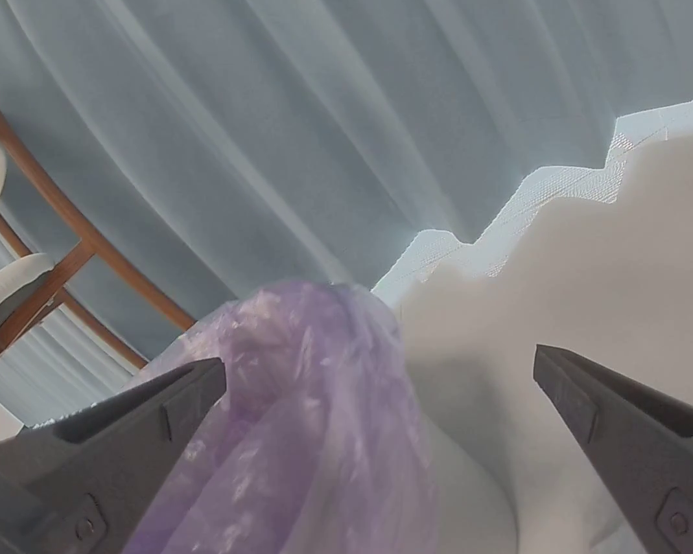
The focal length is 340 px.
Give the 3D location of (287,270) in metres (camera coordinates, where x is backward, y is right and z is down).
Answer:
(-0.628, -0.109, -0.010)

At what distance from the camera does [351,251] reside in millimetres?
542

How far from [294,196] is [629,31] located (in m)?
0.531

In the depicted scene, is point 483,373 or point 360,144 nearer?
point 483,373

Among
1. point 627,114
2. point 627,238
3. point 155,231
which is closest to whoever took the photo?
point 627,238

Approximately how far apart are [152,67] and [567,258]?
60.0 cm

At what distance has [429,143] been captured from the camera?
39.6cm

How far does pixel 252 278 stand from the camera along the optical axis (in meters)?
0.610

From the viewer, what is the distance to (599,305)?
291mm

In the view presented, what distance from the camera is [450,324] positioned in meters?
0.441

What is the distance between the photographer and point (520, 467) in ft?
0.877

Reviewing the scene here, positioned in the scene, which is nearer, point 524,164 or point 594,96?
point 594,96

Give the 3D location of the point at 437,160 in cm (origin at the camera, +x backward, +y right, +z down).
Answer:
(-40.8, 11.9, -14.9)

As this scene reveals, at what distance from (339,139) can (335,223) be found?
130 mm

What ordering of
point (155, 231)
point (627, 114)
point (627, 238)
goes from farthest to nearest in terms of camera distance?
point (155, 231), point (627, 114), point (627, 238)

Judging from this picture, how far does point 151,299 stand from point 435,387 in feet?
1.455

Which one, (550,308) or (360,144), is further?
(360,144)

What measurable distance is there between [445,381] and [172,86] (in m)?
0.521

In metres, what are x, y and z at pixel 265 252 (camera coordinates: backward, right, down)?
(-0.603, -0.146, -0.041)

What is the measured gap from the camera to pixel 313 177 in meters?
0.486

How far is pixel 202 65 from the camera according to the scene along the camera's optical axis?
15.17 inches

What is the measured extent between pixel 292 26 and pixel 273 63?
60 mm

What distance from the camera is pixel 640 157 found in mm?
343
